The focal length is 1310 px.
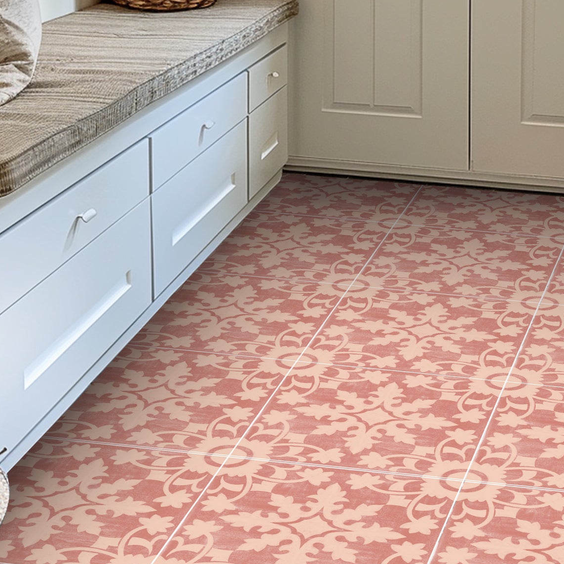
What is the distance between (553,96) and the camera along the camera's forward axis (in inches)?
153

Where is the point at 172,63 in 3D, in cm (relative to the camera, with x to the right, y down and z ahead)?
(-24, -47, 281)

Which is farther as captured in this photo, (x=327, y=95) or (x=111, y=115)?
(x=327, y=95)

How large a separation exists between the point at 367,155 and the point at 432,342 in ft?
4.22

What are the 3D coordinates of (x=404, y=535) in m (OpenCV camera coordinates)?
(0.20, 0.42, 2.16)

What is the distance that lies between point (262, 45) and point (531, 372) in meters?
1.34

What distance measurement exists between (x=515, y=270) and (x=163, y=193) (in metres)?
1.04

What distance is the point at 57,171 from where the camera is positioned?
227 centimetres

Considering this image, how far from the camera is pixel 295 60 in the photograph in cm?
411

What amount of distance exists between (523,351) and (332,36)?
1506mm

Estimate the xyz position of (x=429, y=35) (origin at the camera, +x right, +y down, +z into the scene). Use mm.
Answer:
(444, -741, 3937)

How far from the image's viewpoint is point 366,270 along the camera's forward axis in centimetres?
341

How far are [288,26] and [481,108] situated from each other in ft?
2.11

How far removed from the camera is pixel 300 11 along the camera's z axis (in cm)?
405

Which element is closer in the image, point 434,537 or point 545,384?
point 434,537

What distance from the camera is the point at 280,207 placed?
3923mm

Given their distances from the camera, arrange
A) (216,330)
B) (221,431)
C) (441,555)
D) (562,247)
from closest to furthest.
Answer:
(441,555) < (221,431) < (216,330) < (562,247)

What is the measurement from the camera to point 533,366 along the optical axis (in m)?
2.83

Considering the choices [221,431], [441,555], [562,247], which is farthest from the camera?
[562,247]

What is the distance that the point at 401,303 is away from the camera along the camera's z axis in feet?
10.4

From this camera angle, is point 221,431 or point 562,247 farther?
point 562,247

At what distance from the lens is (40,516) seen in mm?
2235

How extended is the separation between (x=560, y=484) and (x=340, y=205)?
175 centimetres
